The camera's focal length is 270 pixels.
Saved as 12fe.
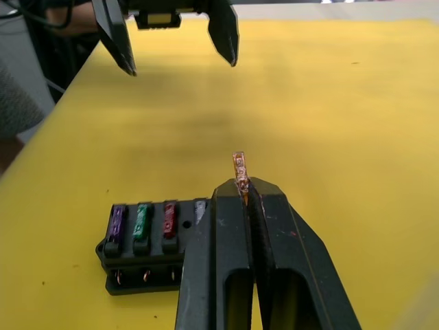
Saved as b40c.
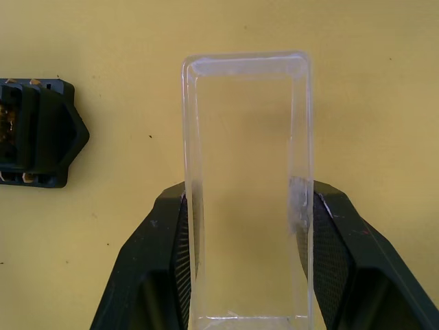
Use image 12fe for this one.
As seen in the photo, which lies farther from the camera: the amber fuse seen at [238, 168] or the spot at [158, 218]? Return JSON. {"result": "spot at [158, 218]"}
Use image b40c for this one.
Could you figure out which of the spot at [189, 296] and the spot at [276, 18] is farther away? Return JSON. {"result": "spot at [276, 18]"}
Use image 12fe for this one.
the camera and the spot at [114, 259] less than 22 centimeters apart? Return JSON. {"result": true}
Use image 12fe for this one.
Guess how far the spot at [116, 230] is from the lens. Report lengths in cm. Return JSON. {"result_cm": 16.1}
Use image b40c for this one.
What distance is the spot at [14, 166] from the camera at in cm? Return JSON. {"result_cm": 10.6}
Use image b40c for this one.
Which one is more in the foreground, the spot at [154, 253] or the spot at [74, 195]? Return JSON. {"result": "spot at [154, 253]"}
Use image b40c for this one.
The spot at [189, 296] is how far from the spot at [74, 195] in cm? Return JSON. {"result_cm": 8.0}
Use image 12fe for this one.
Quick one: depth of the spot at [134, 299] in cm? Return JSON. {"result_cm": 16.5}
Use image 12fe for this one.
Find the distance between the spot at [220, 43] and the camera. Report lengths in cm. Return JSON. {"result_cm": 21.8}
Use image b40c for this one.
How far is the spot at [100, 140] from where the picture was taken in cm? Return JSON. {"result_cm": 12.3}
